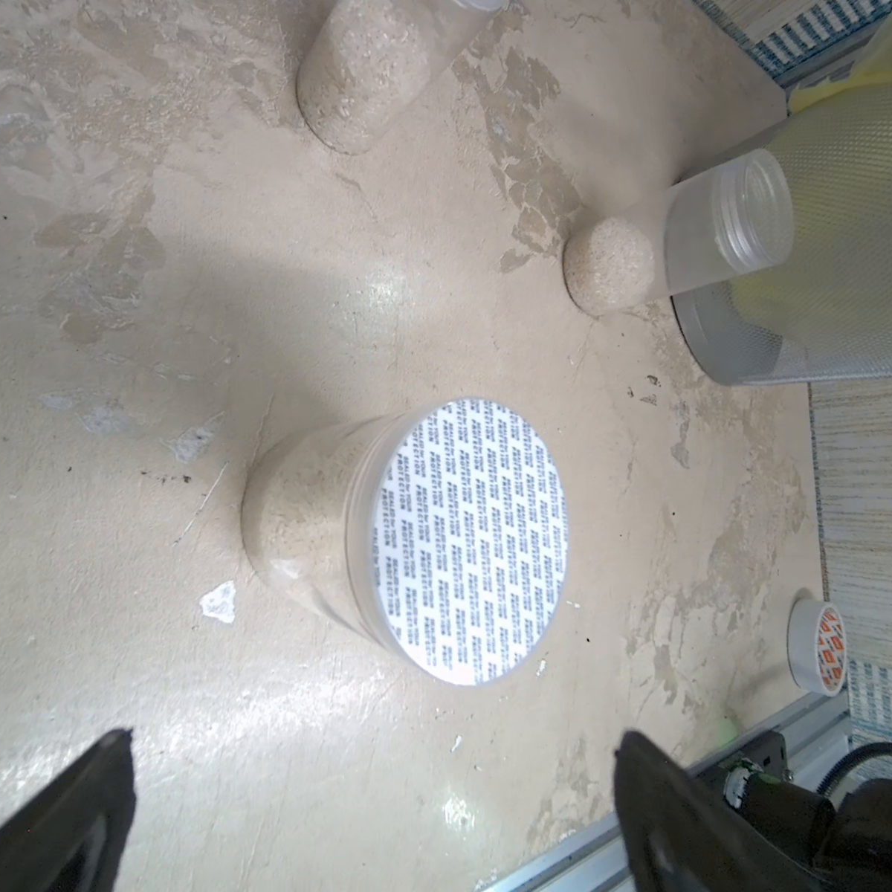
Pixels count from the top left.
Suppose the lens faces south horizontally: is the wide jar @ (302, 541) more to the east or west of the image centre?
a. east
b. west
a. east
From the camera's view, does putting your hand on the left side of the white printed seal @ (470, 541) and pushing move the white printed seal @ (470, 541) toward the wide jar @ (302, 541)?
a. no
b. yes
a. no
